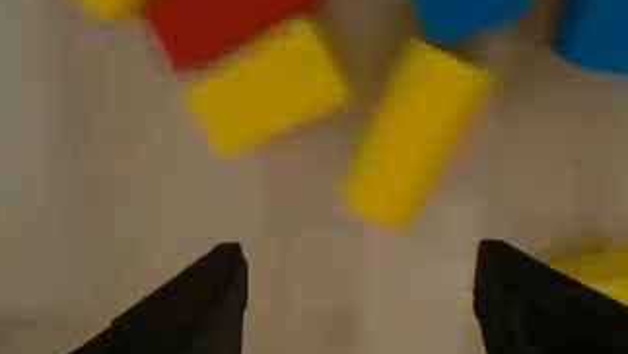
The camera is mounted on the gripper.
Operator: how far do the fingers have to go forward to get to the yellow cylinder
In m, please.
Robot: 0.096 m
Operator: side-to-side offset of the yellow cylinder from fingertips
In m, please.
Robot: 0.025 m to the right
